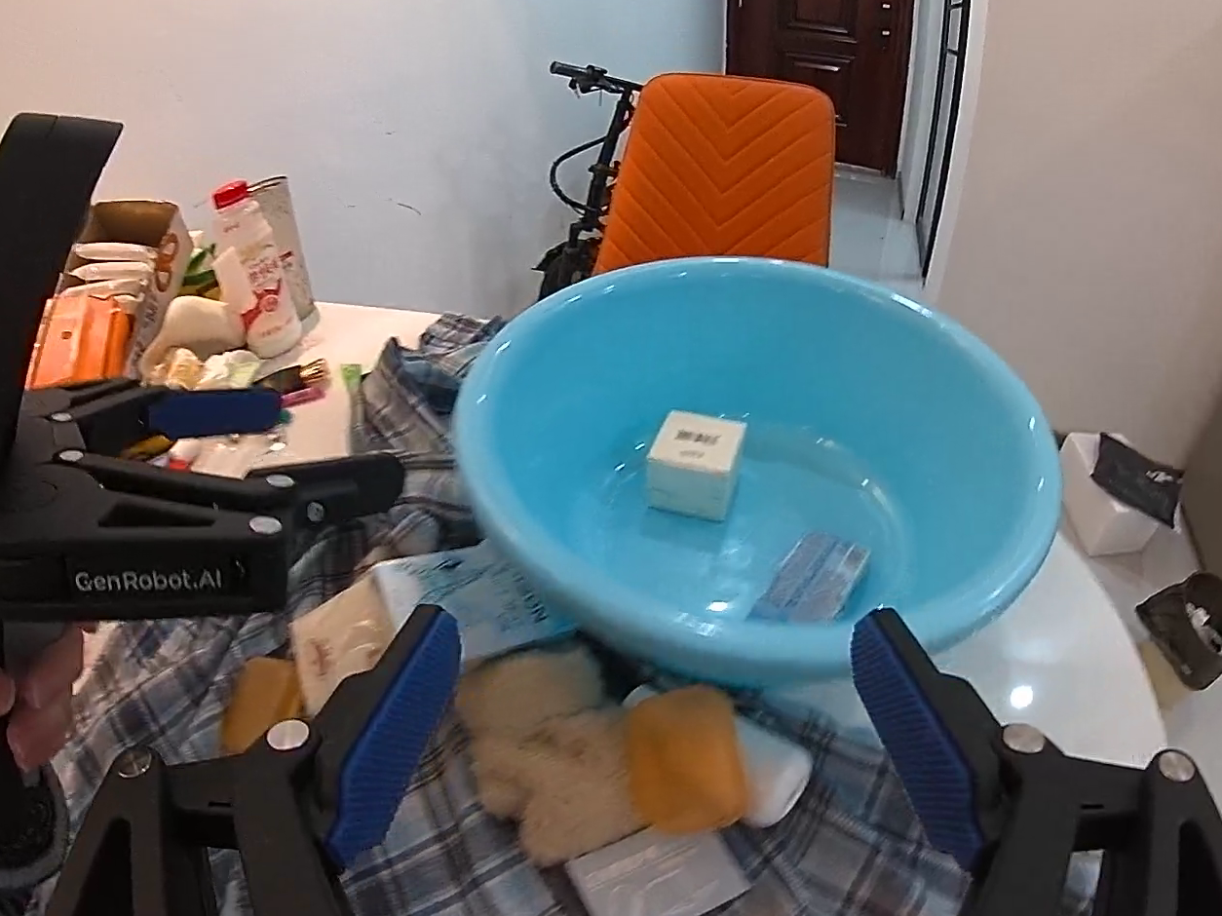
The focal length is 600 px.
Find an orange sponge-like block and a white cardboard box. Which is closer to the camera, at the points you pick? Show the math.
Orange sponge-like block: at (684, 763), depth ≈ 21.5 cm
White cardboard box: at (698, 464), depth ≈ 35.4 cm
Comparison: 21.5 < 35.4
Answer: orange sponge-like block
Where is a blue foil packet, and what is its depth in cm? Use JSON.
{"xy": [811, 575], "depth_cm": 31.9}
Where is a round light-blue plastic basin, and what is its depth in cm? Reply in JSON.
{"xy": [965, 377], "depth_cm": 31.5}
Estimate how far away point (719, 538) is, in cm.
36.9
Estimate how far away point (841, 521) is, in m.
0.371
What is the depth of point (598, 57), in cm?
187.8
